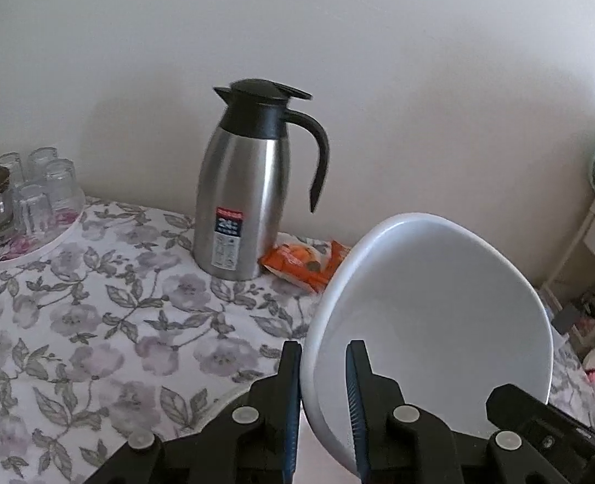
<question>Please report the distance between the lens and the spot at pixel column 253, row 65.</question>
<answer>19.2 in</answer>
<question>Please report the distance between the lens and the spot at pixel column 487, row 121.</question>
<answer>20.6 in</answer>
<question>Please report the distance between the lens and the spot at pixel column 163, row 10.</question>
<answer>16.7 in</answer>
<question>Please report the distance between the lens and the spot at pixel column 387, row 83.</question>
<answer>19.7 in</answer>
